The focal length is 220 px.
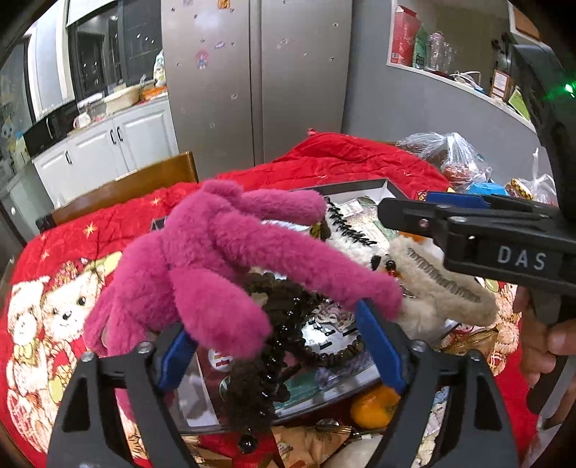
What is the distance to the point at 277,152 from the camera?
1139mm

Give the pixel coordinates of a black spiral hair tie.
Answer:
(266, 381)

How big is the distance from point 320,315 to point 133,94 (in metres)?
1.71

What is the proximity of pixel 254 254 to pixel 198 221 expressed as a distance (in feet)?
0.11

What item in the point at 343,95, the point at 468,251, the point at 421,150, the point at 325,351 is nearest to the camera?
the point at 468,251

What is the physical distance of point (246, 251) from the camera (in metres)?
0.10

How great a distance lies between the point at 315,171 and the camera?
358mm

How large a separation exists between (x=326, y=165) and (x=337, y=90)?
91.0 centimetres

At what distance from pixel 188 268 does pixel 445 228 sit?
0.11 meters

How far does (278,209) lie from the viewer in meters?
0.16

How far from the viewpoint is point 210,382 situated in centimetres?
14.1

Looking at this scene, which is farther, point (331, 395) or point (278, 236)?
point (331, 395)

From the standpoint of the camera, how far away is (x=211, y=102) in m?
0.84

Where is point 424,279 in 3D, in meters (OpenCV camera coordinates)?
(0.112, 0.030, 0.147)

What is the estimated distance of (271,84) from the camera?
2.809 feet

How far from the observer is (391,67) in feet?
2.20

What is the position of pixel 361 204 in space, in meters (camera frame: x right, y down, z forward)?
(0.107, -0.049, 0.282)

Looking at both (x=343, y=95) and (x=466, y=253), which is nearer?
(x=466, y=253)
